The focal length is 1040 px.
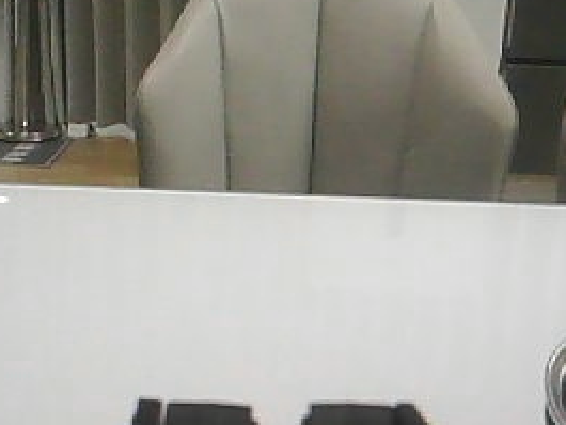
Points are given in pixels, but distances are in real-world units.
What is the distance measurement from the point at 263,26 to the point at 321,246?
2.148 feet

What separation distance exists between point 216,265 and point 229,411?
660 millimetres

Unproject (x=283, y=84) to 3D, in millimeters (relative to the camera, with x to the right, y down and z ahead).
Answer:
(0, -173, 1419)

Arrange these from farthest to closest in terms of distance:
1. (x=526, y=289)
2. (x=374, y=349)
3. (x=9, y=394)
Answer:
1. (x=526, y=289)
2. (x=374, y=349)
3. (x=9, y=394)

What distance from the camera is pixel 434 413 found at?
0.569 meters

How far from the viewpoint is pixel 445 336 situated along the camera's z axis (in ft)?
2.190

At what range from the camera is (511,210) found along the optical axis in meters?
0.927

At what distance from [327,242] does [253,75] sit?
0.615 metres

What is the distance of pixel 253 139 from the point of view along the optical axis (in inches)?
55.46

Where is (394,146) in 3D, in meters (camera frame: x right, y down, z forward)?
(0.149, -0.089, 1.403)

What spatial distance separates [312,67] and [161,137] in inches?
9.81

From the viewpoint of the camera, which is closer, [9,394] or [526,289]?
[9,394]

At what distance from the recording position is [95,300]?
69.8cm

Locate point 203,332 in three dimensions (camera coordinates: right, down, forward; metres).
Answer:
(-0.050, 0.076, 0.659)

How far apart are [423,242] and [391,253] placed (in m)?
0.042

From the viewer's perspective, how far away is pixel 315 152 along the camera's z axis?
1.442 meters

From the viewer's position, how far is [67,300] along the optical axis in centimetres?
69.5

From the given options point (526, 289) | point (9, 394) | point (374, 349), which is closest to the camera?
point (9, 394)

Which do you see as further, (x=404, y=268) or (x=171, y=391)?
(x=404, y=268)

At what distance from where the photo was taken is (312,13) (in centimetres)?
143.4

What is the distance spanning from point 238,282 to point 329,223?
6.26 inches

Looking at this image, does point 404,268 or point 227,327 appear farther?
point 404,268

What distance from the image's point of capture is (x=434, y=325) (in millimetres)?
681
